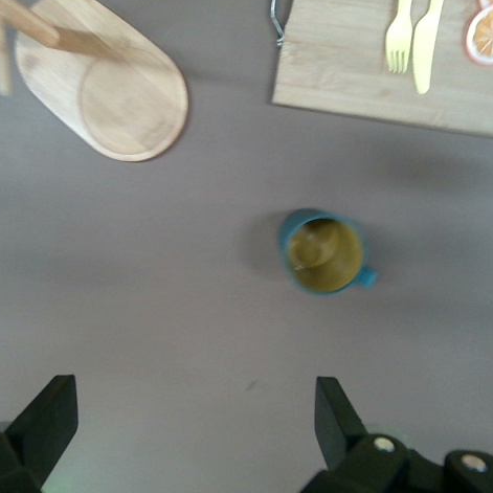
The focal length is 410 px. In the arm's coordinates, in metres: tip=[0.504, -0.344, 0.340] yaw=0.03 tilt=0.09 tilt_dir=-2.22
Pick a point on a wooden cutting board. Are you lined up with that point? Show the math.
Wooden cutting board: at (333, 68)
Where the gripper would land: (229, 251)
Offset right in the image ≈ 0.120 m
Offset up in the image ≈ 0.208 m
Image right, in the arm's axes = (cos(yaw), sin(yaw)) = (cos(0.03), sin(0.03)) = (1.000, 0.030)
Image up, in the arm's axes = (-sin(yaw), cos(yaw)) = (-0.030, 1.000)
Move = offset right × image right + offset up × image up = 0.120 × (1.000, 0.030) + 0.208 × (-0.030, 1.000) = (0.114, 0.212) m
Goal = tip + move = (0.504, -0.344) + (0.114, 0.212) = (0.618, -0.132) m
Distance to move = √(0.114² + 0.212²) = 0.241 m
Lined up (within 0.02 m)? 0.241 ≥ 0.02, so no
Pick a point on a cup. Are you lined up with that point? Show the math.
Cup: at (323, 246)
Where the gripper would land: (229, 251)
Offset right in the image ≈ 0.116 m
Offset up in the image ≈ 0.006 m
Image right, in the arm's axes = (cos(yaw), sin(yaw)) = (cos(0.03), sin(0.03)) = (1.000, 0.030)
Image up, in the arm's axes = (-sin(yaw), cos(yaw)) = (-0.030, 1.000)
Move = offset right × image right + offset up × image up = 0.116 × (1.000, 0.030) + 0.006 × (-0.030, 1.000) = (0.116, 0.009) m
Goal = tip + move = (0.504, -0.344) + (0.116, 0.009) = (0.620, -0.335) m
Distance to move = √(0.116² + 0.009²) = 0.116 m
Lined up (within 0.02 m)? 0.116 ≥ 0.02, so no
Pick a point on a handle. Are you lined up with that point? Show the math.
Handle: at (42, 35)
Where the gripper would land: (229, 251)
Offset right in the image ≈ -0.197 m
Offset up in the image ≈ 0.249 m
Image right, in the arm's axes = (cos(yaw), sin(yaw)) = (cos(0.03), sin(0.03)) = (1.000, 0.030)
Image up, in the arm's axes = (-sin(yaw), cos(yaw)) = (-0.030, 1.000)
Move = offset right × image right + offset up × image up = -0.197 × (1.000, 0.030) + 0.249 × (-0.030, 1.000) = (-0.204, 0.243) m
Goal = tip + move = (0.504, -0.344) + (-0.204, 0.243) = (0.300, -0.101) m
Distance to move = √((-0.204)² + 0.243²) = 0.317 m
Lined up (within 0.02 m)? 0.317 ≥ 0.02, so no
